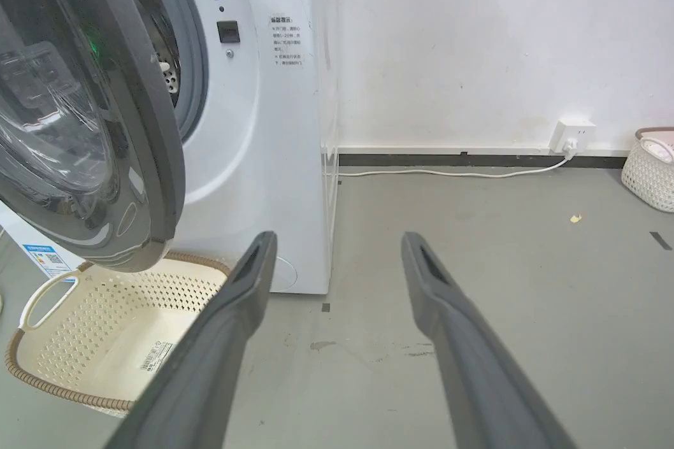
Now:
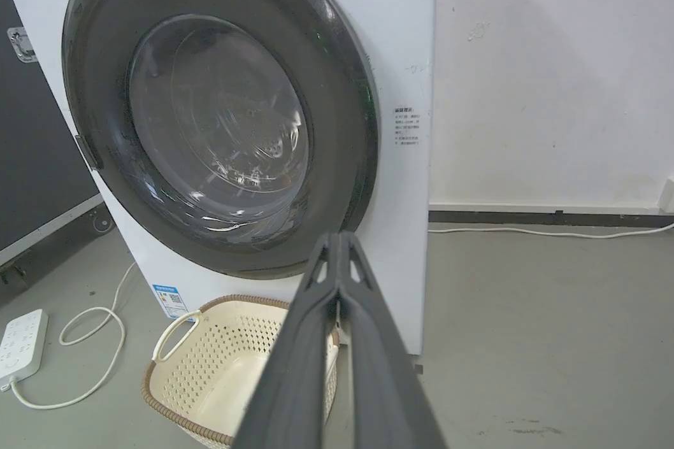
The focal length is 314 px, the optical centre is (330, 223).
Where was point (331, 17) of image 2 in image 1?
out of view
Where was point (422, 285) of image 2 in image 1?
[321, 225]
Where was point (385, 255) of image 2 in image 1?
[280, 195]
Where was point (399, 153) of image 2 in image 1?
[282, 76]
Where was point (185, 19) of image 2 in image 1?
out of view
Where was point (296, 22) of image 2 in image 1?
out of view
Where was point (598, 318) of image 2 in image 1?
[489, 249]
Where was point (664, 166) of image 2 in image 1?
[556, 109]
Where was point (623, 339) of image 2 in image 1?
[508, 267]
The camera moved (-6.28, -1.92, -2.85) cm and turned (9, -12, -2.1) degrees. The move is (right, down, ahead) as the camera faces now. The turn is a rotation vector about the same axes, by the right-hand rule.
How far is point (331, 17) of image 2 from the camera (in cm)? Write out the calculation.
In image 1: out of view, so can't triangulate
Estimated depth ≈ 31.3 cm
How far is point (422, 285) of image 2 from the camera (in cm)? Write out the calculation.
In image 1: (321, 225)
Lens distortion: small
Corrected for the turn = (321, 225) rotated by (-9, 12, 2.1) degrees = (387, 276)
Disparity in x = 387 - 422 = -35 px
Pixels from centre = 387 - 330 = 57 px
Depth = (focal length × move right - pixels from centre × move ahead) / disparity = (314 × (-6.28) - 57 × (-2.85)) / (-35) = (-1971.92 - (-162.45)) / (-35) = -1809.47 / (-35) = 51.7 cm
